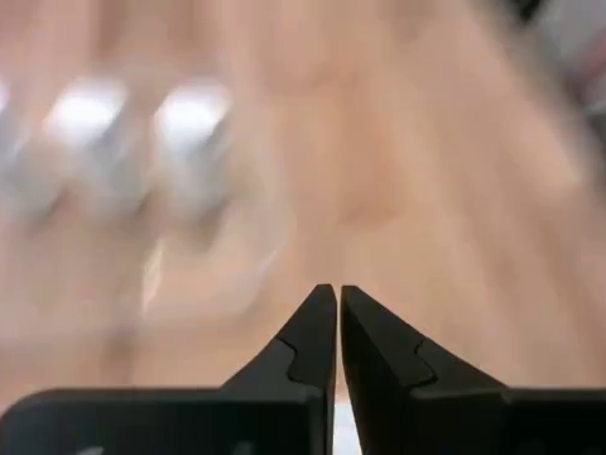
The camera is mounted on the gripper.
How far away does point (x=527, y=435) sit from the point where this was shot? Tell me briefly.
Maybe 1.4 inches.
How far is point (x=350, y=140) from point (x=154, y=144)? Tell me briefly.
Roughly 6.0 inches.
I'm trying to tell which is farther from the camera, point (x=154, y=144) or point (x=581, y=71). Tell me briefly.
Probably point (x=581, y=71).
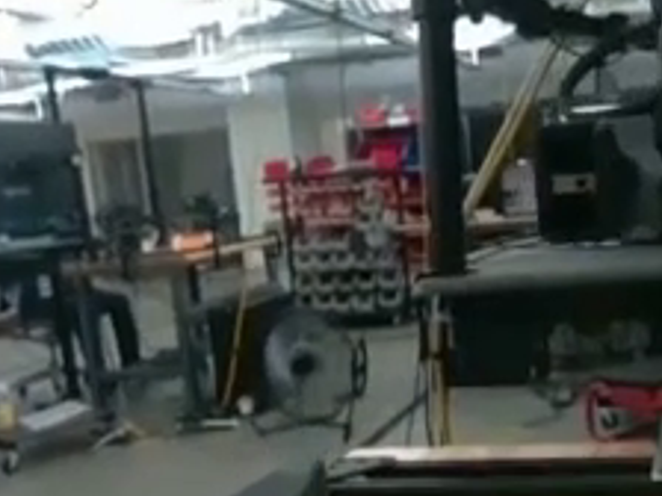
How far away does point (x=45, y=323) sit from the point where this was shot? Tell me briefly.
Maybe 172.8 inches.
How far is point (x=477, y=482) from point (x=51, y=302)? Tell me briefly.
Roughly 151.3 inches.
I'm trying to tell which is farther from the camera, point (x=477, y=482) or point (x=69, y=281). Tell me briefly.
Probably point (x=69, y=281).
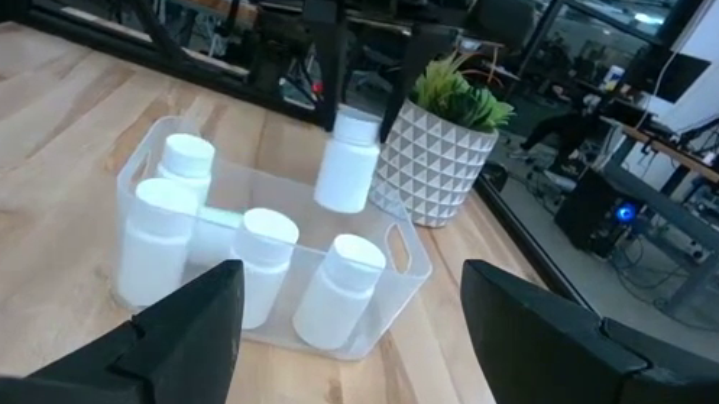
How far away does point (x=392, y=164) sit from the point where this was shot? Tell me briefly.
Maybe 21.3 inches.
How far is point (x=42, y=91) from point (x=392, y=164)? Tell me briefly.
Roughly 15.3 inches.
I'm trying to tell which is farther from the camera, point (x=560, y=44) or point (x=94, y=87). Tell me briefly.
Probably point (x=560, y=44).
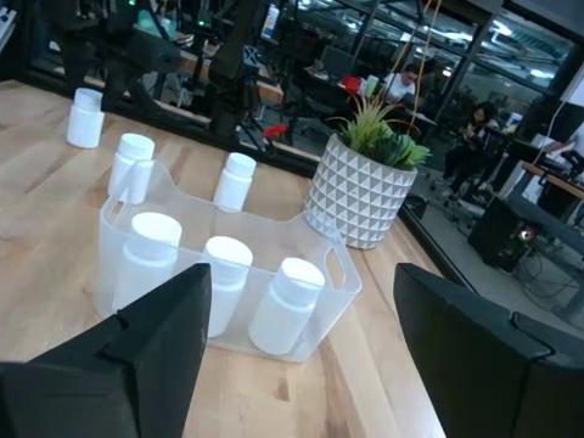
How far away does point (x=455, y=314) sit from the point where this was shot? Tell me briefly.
Maybe 3.3 inches.
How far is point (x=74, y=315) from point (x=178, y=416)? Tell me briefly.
Roughly 9.5 inches.
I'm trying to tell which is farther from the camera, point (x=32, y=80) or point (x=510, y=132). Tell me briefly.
Probably point (x=510, y=132).
